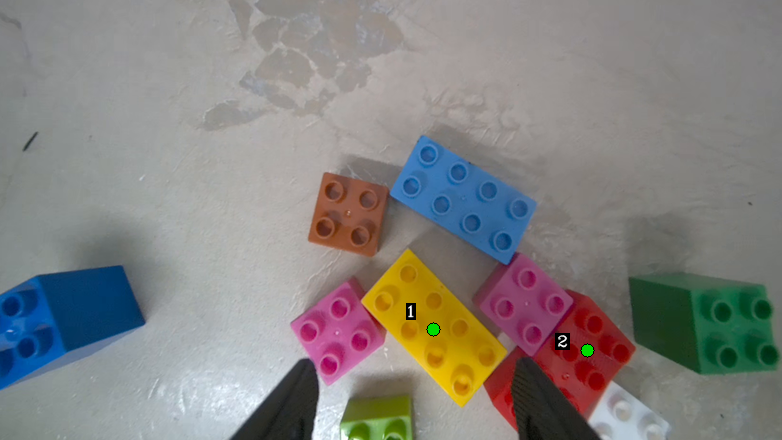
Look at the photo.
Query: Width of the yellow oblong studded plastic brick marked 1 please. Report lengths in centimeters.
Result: 3.2 centimeters.
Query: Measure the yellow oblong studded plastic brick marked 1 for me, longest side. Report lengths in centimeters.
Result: 6.4 centimeters.
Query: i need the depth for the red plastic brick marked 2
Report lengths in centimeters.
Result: 15.1 centimeters.
